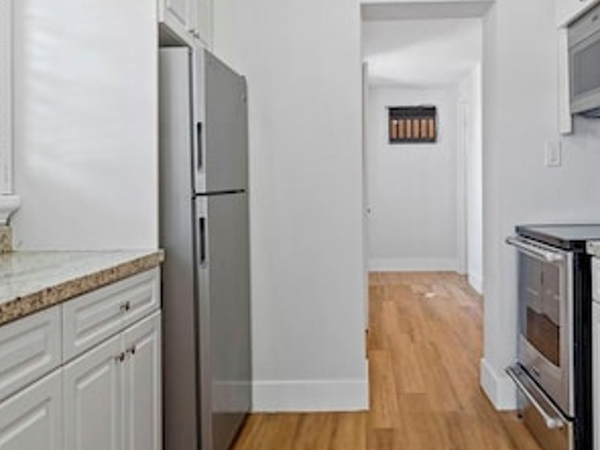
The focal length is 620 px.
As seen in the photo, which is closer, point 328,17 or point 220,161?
point 220,161

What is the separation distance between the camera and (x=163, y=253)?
236cm

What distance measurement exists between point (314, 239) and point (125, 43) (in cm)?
134

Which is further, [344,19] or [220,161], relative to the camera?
[344,19]

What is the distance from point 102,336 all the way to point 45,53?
114cm

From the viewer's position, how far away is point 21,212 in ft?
7.97

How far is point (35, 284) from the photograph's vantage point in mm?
1630

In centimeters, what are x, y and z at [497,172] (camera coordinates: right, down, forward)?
(101, -27, 304)

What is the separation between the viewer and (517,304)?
298cm

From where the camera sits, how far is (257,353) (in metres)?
3.22

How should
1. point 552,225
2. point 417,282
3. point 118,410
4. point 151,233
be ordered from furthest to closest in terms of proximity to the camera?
point 417,282, point 552,225, point 151,233, point 118,410

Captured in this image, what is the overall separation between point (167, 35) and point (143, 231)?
807 millimetres

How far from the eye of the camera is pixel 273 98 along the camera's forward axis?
313 cm

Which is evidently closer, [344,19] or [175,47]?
[175,47]

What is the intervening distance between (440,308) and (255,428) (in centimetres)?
274

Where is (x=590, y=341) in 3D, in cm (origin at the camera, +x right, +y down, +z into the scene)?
(106, 42, 220)

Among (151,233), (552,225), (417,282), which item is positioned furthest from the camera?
(417,282)

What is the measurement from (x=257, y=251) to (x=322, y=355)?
0.62 meters

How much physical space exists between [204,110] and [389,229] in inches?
206

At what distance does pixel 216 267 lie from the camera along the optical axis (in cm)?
249

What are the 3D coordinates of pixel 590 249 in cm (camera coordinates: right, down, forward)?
(105, 9, 214)

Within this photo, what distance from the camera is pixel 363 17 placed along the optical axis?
10.6 feet

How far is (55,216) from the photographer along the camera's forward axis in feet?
7.91
